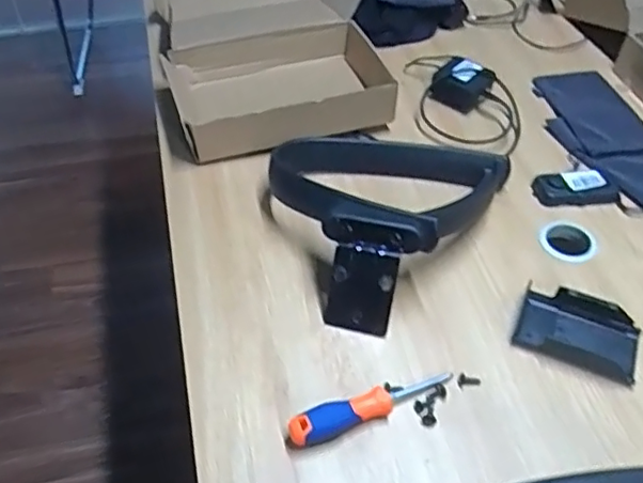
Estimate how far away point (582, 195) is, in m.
0.824
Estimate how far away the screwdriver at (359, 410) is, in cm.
62.5
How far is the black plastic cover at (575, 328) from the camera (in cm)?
68.5
